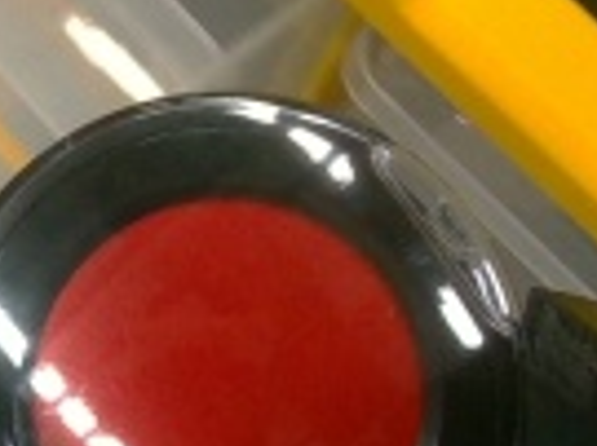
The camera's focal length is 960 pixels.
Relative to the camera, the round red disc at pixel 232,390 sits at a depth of 0.08 meters.
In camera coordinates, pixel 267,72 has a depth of 0.13 meters.
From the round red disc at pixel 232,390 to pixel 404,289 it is 0.02 meters.
